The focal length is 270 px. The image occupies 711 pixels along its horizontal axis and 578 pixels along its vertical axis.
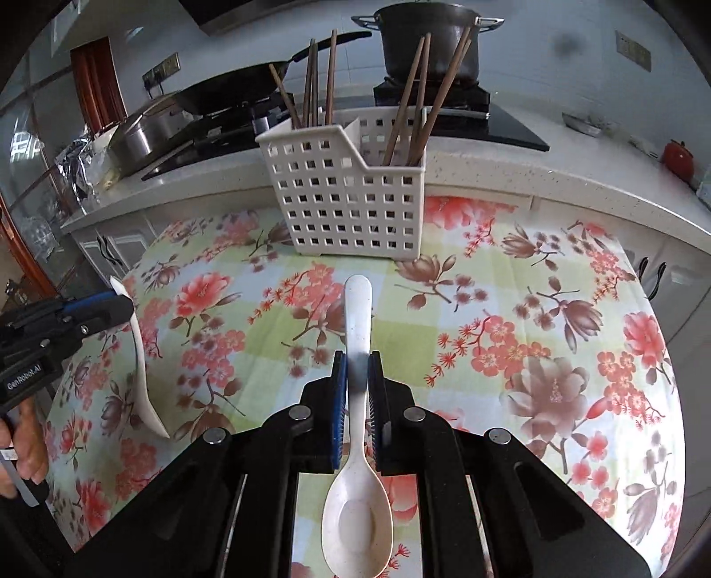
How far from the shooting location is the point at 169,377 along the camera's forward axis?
0.219m

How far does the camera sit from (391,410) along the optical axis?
83 mm

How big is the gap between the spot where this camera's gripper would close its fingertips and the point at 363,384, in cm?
1.1

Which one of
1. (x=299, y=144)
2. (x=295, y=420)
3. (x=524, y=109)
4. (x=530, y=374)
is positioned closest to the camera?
(x=295, y=420)

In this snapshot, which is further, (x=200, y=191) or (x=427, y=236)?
(x=200, y=191)

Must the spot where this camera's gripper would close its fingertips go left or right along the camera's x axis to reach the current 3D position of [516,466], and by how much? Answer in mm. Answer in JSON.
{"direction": "right", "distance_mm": 40}

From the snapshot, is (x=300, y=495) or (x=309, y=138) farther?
(x=309, y=138)

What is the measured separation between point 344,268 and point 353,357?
17.7 centimetres

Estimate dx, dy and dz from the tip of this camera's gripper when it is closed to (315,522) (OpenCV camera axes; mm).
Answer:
(-28, 113, 3)

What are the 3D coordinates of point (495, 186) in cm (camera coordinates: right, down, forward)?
(15.5, -12.1, 26.3)

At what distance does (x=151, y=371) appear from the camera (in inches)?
8.82

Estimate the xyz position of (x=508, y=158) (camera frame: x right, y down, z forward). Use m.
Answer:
(0.167, -0.150, 0.243)

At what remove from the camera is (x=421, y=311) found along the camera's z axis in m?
0.239

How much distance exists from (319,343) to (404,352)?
0.235ft

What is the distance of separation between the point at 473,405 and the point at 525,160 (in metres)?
0.263

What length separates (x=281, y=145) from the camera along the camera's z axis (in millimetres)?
209

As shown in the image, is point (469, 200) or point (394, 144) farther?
point (469, 200)

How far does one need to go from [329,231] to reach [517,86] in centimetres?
78.7

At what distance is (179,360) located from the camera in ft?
0.761

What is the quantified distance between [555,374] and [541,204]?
0.725 feet

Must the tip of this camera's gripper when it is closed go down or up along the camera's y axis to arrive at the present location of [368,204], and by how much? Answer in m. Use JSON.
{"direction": "up", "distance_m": 0.117}

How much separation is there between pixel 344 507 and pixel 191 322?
0.254m

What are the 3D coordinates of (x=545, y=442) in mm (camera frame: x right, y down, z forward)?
(136, 107, 142)

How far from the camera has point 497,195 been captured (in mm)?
295

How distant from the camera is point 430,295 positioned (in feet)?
0.822

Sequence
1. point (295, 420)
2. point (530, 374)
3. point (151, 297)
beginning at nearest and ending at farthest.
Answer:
point (295, 420) → point (530, 374) → point (151, 297)

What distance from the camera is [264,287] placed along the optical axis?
0.286 metres
